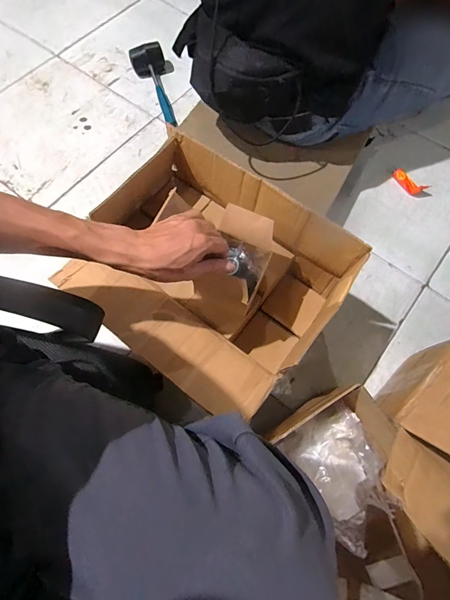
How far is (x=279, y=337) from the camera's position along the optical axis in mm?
587

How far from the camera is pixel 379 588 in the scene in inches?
19.98

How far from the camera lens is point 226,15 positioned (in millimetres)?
540

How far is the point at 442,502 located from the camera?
1.321 ft

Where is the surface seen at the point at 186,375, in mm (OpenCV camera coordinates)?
(-56, 108, 465)

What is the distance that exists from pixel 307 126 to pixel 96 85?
0.65m

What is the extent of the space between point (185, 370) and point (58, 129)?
2.519 feet

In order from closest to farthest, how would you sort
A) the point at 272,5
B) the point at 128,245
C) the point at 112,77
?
the point at 128,245 < the point at 272,5 < the point at 112,77

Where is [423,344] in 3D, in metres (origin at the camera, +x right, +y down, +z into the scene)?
(0.395, 0.088, 0.646)

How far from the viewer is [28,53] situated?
3.106 ft

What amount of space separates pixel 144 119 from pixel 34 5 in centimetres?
57.4

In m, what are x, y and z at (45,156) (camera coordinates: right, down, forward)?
(-0.458, -0.365, 0.826)

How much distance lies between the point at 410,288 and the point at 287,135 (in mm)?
420

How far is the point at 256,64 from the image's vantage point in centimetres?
55.9

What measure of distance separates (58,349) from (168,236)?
0.960ft

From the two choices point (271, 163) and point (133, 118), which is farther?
point (133, 118)

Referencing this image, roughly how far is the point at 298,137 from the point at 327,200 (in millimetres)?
148

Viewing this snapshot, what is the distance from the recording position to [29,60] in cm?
93.8

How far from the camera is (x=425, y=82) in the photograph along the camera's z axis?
2.179 feet

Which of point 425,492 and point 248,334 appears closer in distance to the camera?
point 425,492

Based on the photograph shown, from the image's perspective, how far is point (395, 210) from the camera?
0.76 m

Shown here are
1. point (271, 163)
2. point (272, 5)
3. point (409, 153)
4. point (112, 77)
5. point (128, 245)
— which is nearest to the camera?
point (128, 245)
